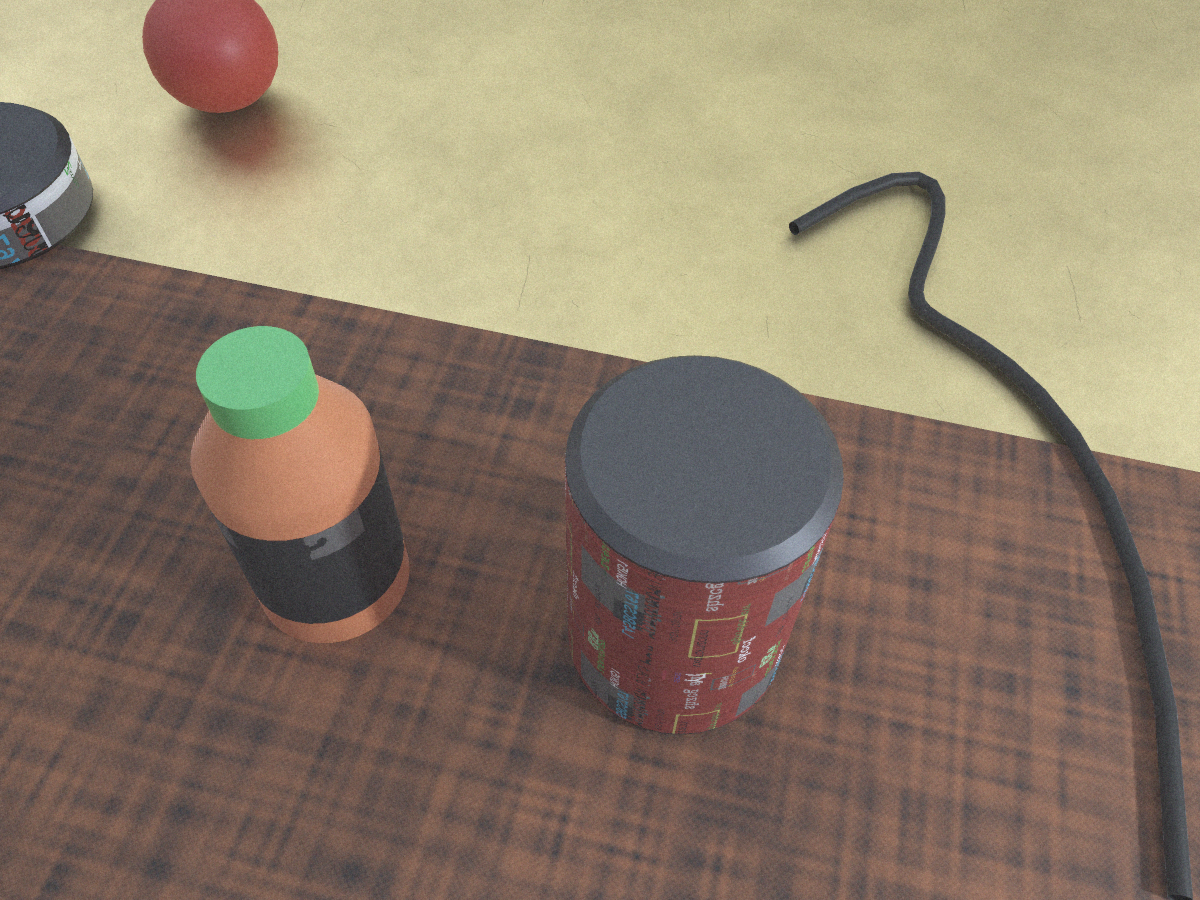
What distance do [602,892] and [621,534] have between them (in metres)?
0.124

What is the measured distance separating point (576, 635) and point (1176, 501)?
0.245 meters

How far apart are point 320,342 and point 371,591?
0.462 ft

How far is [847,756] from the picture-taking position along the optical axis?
33.0 cm

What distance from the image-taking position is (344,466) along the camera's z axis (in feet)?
0.959

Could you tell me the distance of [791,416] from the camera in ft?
0.897

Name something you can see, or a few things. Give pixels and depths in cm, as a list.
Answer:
- can [692,536]: 25.0 cm

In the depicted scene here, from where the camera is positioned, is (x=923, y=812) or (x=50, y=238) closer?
(x=923, y=812)

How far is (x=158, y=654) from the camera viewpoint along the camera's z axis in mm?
347

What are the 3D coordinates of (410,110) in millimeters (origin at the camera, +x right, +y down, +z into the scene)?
(-100, -179, 533)

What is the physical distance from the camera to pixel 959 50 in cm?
57.6

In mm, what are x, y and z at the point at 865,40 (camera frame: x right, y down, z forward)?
(152, -235, 580)

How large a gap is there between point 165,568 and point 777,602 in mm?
228

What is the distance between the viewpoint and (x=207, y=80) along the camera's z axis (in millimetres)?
493

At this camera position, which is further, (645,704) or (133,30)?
(133,30)

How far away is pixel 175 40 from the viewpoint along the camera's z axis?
483mm

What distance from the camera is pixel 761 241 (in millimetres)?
478

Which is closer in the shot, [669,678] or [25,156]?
[669,678]
